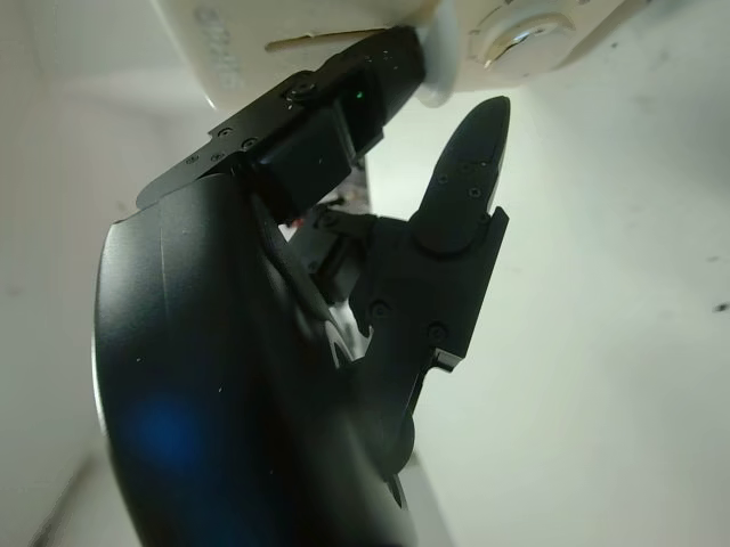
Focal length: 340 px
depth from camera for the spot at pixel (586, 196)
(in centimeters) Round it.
16

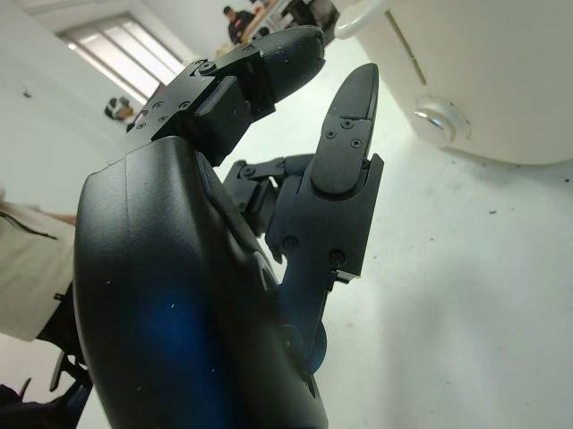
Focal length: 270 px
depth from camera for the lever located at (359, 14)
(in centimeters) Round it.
13

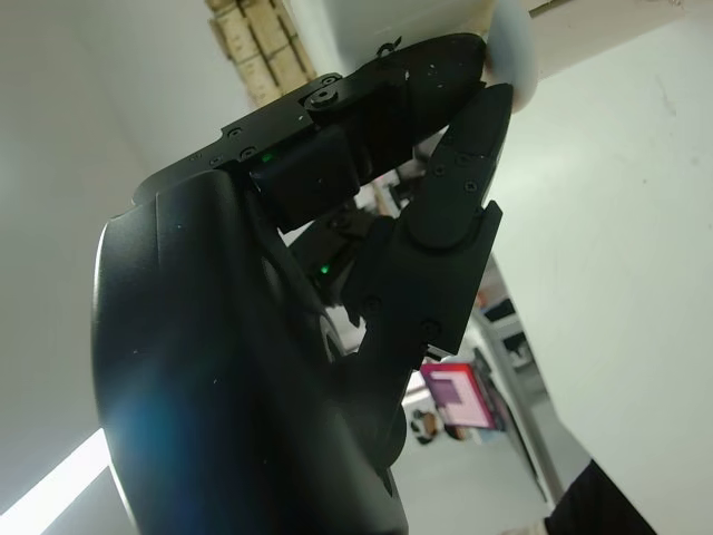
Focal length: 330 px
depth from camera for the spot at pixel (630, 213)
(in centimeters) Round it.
25

